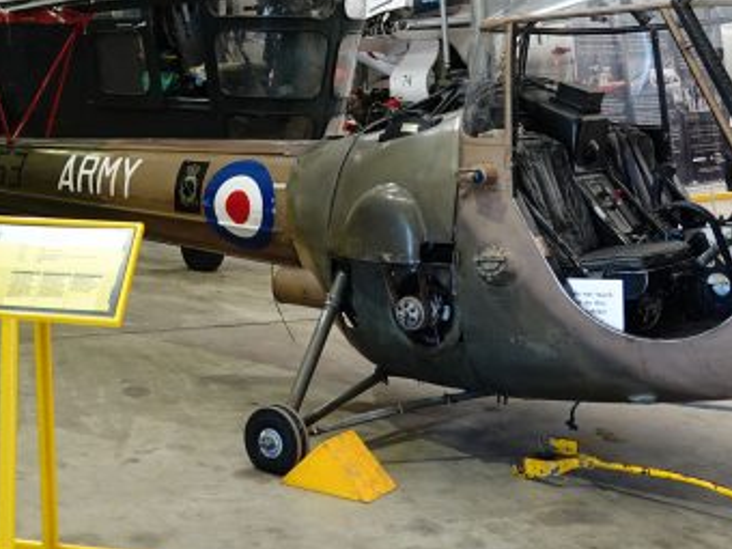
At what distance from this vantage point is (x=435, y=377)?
464 centimetres

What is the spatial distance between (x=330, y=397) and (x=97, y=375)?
122 centimetres

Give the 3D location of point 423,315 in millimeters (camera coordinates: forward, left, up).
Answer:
(4476, -205, -147)

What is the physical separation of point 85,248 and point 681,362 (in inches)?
77.1

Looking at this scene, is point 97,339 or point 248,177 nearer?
point 248,177

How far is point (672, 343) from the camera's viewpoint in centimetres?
404

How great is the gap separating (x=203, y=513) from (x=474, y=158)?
1.56m

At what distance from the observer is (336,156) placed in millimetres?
4994

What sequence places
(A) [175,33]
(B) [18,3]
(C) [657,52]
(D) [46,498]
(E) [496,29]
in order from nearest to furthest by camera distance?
(D) [46,498], (E) [496,29], (C) [657,52], (B) [18,3], (A) [175,33]

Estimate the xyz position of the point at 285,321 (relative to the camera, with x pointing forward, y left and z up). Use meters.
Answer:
(7.52, 0.50, -0.29)

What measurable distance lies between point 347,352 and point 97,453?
220 cm

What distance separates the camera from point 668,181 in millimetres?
5186

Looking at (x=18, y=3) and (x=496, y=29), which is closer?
(x=496, y=29)

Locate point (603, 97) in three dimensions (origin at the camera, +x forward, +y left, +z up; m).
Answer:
(5.27, -1.02, 0.76)

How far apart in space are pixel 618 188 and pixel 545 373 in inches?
42.6

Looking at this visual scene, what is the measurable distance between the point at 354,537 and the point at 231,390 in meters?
1.98

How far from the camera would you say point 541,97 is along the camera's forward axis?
487cm

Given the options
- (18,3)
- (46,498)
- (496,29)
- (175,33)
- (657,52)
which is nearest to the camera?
(46,498)

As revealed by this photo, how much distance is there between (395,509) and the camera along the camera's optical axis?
14.1ft

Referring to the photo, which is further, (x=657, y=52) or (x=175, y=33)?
(x=175, y=33)

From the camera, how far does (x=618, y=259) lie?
424 centimetres

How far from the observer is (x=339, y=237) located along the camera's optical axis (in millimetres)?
4763

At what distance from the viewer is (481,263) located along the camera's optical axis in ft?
14.1
